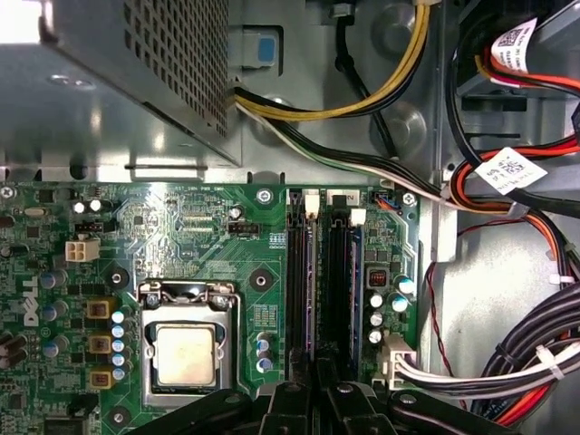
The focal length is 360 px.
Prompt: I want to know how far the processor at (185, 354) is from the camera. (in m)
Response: 0.182 metres

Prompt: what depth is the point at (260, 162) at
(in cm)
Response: 19.3 centimetres

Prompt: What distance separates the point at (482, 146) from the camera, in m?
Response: 0.184 metres

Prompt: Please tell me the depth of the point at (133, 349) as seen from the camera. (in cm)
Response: 18.7 centimetres

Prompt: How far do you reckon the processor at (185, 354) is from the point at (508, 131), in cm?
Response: 20.3 centimetres

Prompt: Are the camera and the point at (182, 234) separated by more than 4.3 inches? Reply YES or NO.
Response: YES

